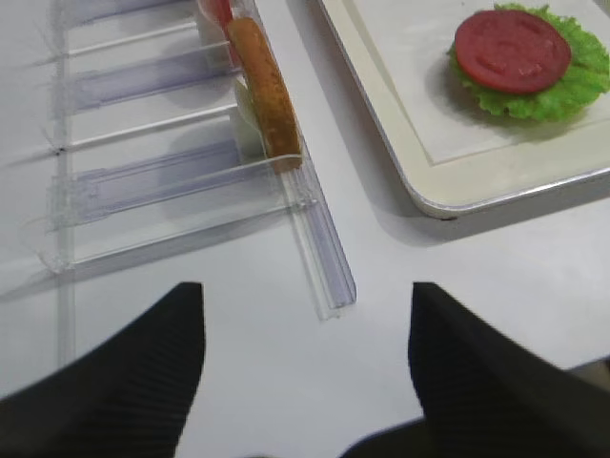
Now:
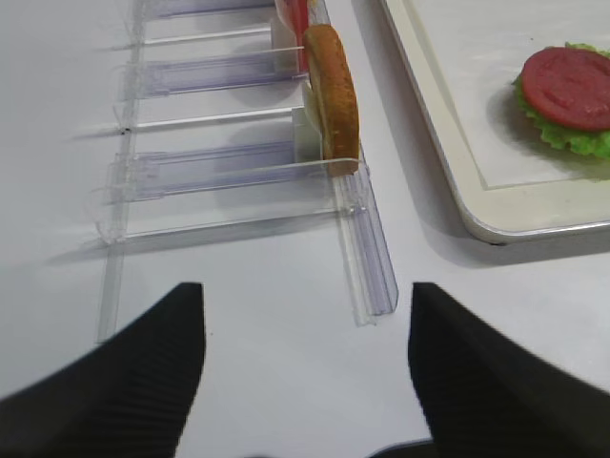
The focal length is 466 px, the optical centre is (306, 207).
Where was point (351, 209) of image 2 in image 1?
[302, 203]
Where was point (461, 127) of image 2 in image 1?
[402, 104]
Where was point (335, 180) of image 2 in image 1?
[282, 176]
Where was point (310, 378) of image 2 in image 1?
[279, 380]
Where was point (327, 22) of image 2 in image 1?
[257, 9]
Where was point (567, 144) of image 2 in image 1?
[505, 109]
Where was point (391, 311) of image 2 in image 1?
[352, 301]
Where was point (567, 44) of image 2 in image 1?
[496, 6]
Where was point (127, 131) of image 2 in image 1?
[61, 151]
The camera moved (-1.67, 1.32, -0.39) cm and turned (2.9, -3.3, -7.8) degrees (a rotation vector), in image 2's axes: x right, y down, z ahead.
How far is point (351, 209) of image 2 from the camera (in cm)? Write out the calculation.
Match in image 1: (302, 203)
Lens distortion: small
Corrected for the turn = (302, 203) rotated by (-2.9, 3.3, 7.8) degrees = (328, 228)
Disparity in x = 328 - 351 = -23 px
Pixels from centre = 328 - 306 = 22 px
Depth = (focal length * move right - pixels from centre * move ahead) / disparity = (466 * (-1.67) - 22 * (-0.39)) / (-23) = (-778.22 - (-8.58)) / (-23) = -769.64 / (-23) = 33.5 cm
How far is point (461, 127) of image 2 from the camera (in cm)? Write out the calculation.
Match in image 1: (402, 104)
Lens distortion: small
Corrected for the turn = (402, 104) rotated by (-2.9, 3.3, 7.8) degrees = (441, 143)
Disparity in x = 441 - 461 = -20 px
Pixels from centre = 441 - 306 = 135 px
Depth = (focal length * move right - pixels from centre * move ahead) / disparity = (466 * (-1.67) - 135 * (-0.39)) / (-20) = (-778.22 - (-52.65)) / (-20) = -725.57 / (-20) = 36.3 cm
